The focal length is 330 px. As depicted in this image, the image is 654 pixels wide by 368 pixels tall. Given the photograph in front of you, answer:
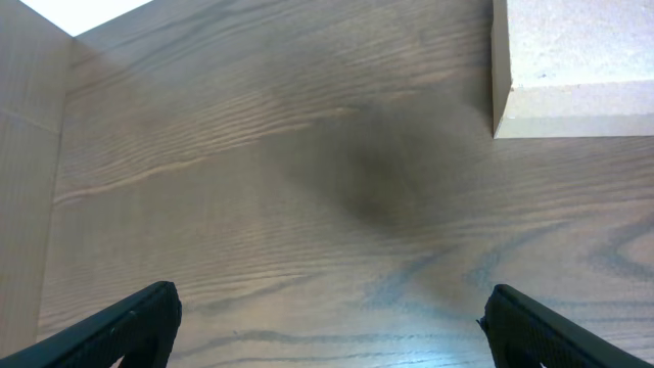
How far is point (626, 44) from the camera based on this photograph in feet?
0.772

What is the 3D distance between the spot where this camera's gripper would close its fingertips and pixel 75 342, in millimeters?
58

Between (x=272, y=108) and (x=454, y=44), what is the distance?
0.243 m

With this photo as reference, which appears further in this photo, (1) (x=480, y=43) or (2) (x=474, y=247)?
(1) (x=480, y=43)

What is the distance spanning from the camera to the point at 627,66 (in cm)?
23.1

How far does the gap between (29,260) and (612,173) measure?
745 mm

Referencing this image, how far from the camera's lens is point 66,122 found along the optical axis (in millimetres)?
583

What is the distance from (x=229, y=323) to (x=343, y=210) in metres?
0.188

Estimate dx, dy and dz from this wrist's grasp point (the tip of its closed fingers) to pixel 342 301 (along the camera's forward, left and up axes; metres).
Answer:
(0.258, -0.015, -0.091)

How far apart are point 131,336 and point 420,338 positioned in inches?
11.93

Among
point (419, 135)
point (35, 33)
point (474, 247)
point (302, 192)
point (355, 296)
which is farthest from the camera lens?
point (35, 33)

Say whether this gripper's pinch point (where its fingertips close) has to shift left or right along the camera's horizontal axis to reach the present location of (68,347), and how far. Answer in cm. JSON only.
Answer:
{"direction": "left", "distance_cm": 4.6}

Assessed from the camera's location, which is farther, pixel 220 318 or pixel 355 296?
pixel 220 318

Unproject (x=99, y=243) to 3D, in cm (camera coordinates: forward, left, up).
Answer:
(48.1, 33.6, -8.7)

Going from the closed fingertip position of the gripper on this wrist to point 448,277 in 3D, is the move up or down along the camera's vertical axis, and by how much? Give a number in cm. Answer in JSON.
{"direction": "down", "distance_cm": 5.9}

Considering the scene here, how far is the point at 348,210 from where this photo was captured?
0.379 m

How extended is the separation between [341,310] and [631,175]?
0.306 m

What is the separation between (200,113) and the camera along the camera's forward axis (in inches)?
19.27

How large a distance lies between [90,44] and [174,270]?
49.6 centimetres

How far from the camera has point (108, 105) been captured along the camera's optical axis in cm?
56.0

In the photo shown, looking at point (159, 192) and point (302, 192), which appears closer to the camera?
point (302, 192)

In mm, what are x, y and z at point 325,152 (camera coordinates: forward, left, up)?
(408, 5, 38)

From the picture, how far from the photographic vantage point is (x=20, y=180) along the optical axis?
50.5cm

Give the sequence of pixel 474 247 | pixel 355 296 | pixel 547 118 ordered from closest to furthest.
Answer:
pixel 547 118 → pixel 474 247 → pixel 355 296

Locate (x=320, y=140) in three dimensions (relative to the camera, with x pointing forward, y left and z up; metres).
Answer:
(0.415, 0.011, 0.054)

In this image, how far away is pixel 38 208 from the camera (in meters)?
0.517

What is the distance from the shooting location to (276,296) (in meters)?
0.377
